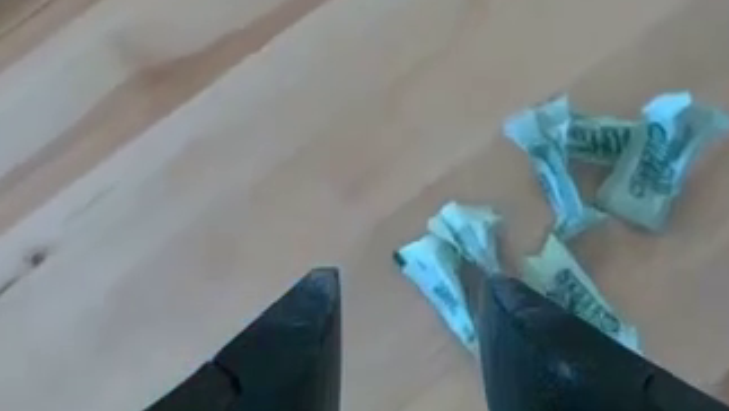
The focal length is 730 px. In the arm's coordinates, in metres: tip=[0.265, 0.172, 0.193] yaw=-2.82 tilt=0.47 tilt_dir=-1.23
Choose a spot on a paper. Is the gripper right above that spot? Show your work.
Paper: at (687, 125)
Where the gripper would land: (385, 289)
Gap right in the picture ≈ 0.115 m
Gap up in the picture ≈ 0.062 m
Picture right, in the arm's axes = (cos(yaw), sin(yaw)) = (cos(-2.82), sin(-2.82)) = (-0.949, -0.316)
Picture up, in the arm's axes = (-sin(yaw), cos(yaw)) = (0.316, -0.949)
Move = gap right × picture right + gap up × picture up = 0.115 × (-0.949, -0.316) + 0.062 × (0.316, -0.949) = (-0.090, -0.095) m
New position = tip + move = (0.265, 0.172) + (-0.090, -0.095) = (0.175, 0.077) m
Length of the move = √((-0.090)² + (-0.095)²) = 0.131 m
Lined up (within 0.02 m)? 0.131 ≥ 0.02, so no
